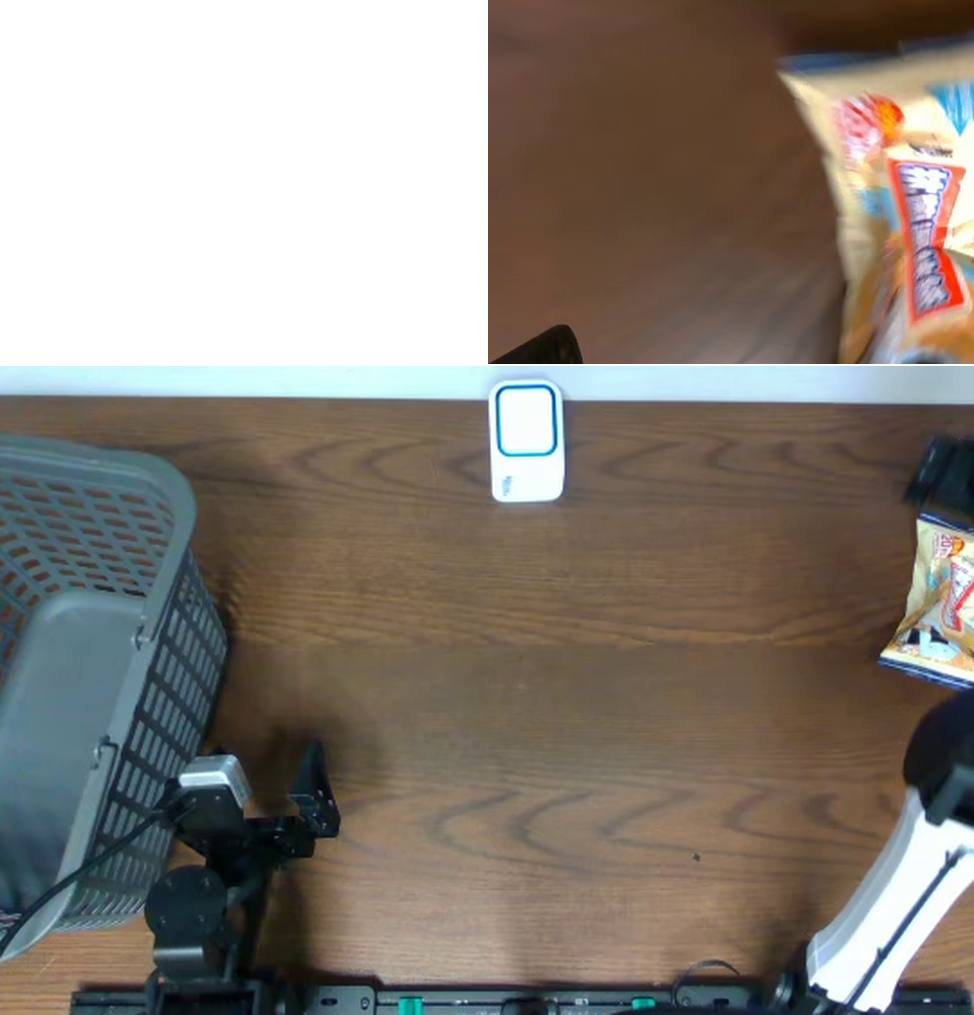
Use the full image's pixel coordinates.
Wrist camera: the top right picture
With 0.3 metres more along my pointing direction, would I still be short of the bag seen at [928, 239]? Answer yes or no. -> no
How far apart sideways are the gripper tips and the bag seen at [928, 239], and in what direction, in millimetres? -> right 73 millimetres
